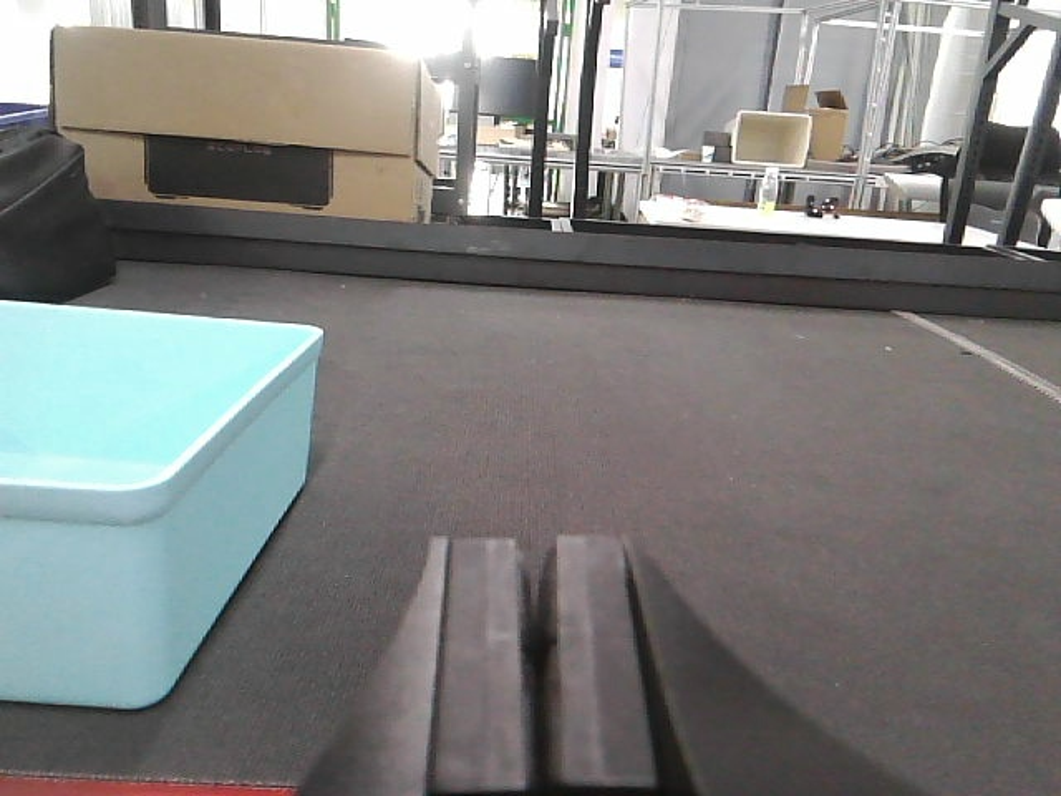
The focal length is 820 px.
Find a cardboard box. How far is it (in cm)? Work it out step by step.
Position in the image: (232, 123)
Edge pixels: (237, 206), (250, 36)
Span in pixels = √((250 - 237)² + (206 - 36)²) = 170 px
Actual span ≈ 20.7 cm
Distance = focal length · actual span / span in pixels = 820 · 20.7 / 170 = 99.8 cm
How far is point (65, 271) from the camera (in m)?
0.870
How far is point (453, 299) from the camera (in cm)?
102.8
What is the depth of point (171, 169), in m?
1.043
